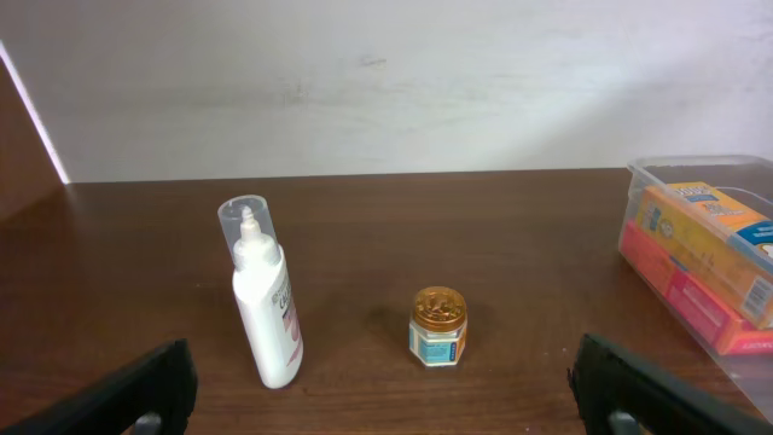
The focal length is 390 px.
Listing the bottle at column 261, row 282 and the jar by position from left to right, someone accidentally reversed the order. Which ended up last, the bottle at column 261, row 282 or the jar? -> the bottle
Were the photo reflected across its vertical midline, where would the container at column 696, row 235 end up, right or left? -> left
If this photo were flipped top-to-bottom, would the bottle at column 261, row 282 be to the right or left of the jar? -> left
